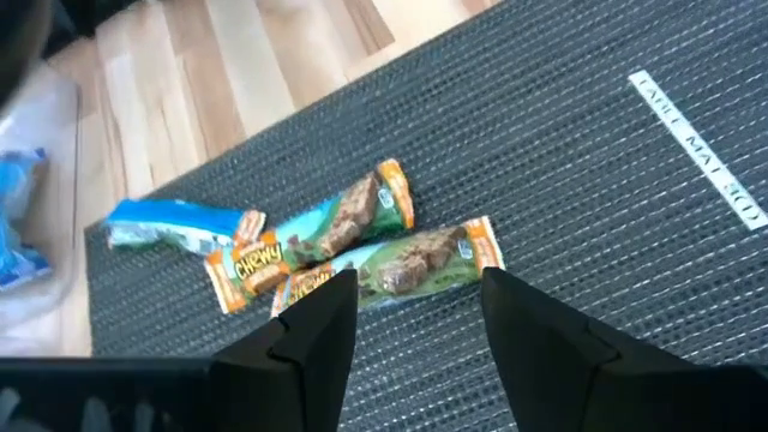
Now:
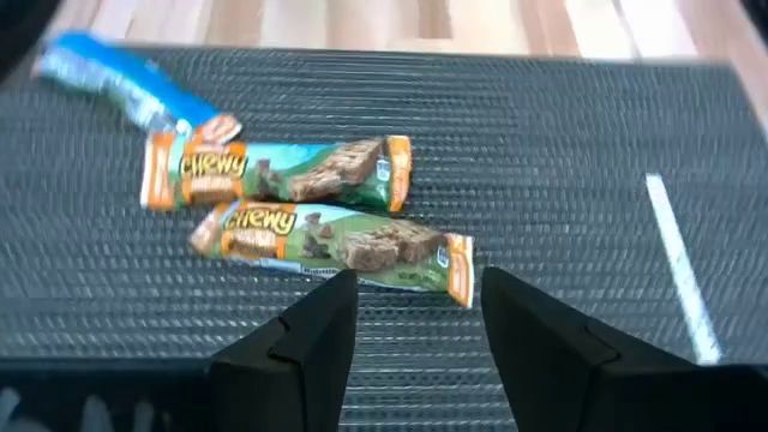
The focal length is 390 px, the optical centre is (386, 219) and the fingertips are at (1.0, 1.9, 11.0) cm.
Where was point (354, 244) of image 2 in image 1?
[389, 273]
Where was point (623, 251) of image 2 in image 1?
[633, 163]
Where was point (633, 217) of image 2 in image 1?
[631, 124]
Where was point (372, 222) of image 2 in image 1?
[396, 248]
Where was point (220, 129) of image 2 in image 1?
[250, 225]
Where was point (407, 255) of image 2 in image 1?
[434, 262]
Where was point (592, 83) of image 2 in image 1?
[540, 11]
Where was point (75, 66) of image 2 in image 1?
[132, 232]
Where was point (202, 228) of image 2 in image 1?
[274, 310]
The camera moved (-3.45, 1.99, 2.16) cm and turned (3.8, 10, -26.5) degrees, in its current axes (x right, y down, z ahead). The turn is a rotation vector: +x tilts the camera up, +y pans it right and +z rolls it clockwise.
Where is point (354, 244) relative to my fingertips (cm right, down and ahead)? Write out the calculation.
Same point in image 1: (389, 273)
Lens distortion: small
Corrected for the turn = (389, 273) rotated by (-3.8, -10, 26.5) degrees = (291, 280)
Parallax in x = 291 - 354 = -63 px
Pixels from centre = 291 - 386 = -95 px
Depth = (focal length · move right - pixels from centre · move ahead) / parallax = (390 · (-3.45) - (-95) · 2.16) / (-63) = (-1345.5 - (-205.2)) / (-63) = -1140.3 / (-63) = 18.1 cm
Right of the camera = (x - centre x) · depth / focal length = (354 - 386) · 18.1 / 390 = -1.5 cm
Down from the camera = (y - centre y) · depth / focal length = (244 - 219) · 18.1 / 390 = 1.2 cm
From the fingertips = (right, down, depth) - fingertips = (-1.5, 1.2, 18.1) - (1.0, 1.9, 11.0) = (-2.5, -0.7, 7.1) cm
Would closing now pinch that exact spot? no
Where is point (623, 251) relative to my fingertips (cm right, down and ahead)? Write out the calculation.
Same point in image 1: (633, 163)
Lens distortion: small
Corrected for the turn = (633, 163) rotated by (-3.8, -10, 26.5) degrees = (542, 283)
Parallax in x = 542 - 623 = -81 px
Pixels from centre = 542 - 386 = 156 px
Depth = (focal length · move right - pixels from centre · move ahead) / parallax = (390 · (-3.45) - 156 · 2.16) / (-81) = (-1345.5 - 336.96) / (-81) = -1682.46 / (-81) = 20.8 cm
Right of the camera = (x - centre x) · depth / focal length = (623 - 386) · 20.8 / 390 = 12.6 cm
Down from the camera = (y - centre y) · depth / focal length = (251 - 219) · 20.8 / 390 = 1.7 cm
From the fingertips = (right, down, depth) - fingertips = (12.6, 1.7, 20.8) - (1.0, 1.9, 11.0) = (11.6, -0.2, 9.8) cm
Would closing now pinch that exact spot? no
